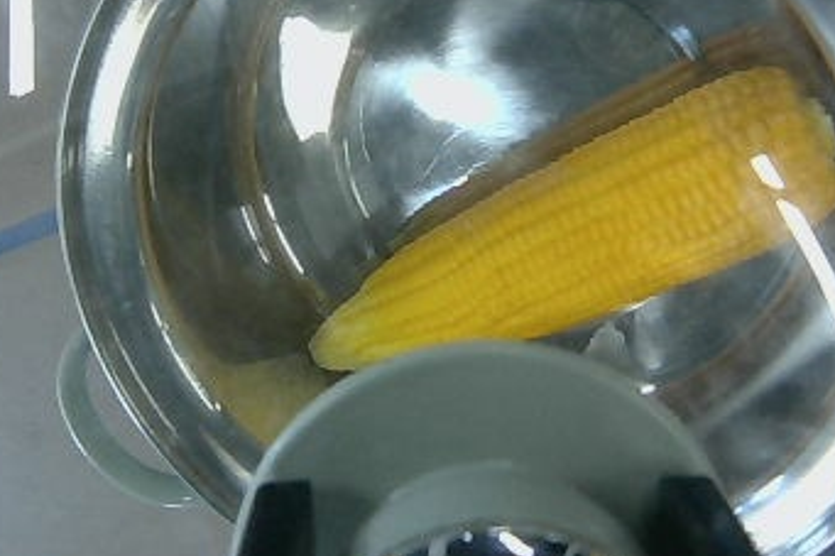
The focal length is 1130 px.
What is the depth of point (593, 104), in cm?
31.9
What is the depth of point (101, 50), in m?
0.239
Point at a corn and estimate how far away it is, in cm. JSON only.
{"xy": [679, 194], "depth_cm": 31.5}
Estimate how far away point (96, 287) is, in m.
0.259
